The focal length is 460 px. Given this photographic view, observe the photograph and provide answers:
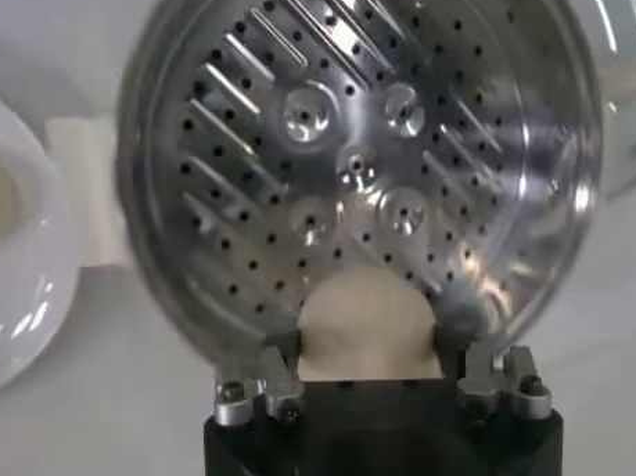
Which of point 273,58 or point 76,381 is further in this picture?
point 76,381

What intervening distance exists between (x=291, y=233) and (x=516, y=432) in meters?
0.22

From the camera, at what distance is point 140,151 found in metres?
0.26

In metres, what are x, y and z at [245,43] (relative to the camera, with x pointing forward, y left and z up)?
(0.297, 0.045, 0.124)

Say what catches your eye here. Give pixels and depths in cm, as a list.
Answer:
- perforated tray [355, 159]: 32.8 cm

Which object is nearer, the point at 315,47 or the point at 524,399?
the point at 524,399

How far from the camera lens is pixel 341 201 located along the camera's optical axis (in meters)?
0.33

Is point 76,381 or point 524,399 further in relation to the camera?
point 76,381

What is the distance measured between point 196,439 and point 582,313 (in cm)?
51.8

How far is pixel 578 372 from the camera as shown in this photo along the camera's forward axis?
2.013 ft

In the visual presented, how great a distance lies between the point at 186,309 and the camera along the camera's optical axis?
27.5 centimetres

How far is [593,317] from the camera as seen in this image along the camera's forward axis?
601 millimetres

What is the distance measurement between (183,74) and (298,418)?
22.7 centimetres

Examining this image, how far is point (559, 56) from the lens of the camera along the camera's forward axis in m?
0.28

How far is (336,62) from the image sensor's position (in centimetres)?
31.2

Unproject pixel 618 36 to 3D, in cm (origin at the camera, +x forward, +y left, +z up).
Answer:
(50.4, -35.3, 23.7)

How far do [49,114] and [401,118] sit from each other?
0.31m

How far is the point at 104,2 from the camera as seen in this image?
1.322 feet
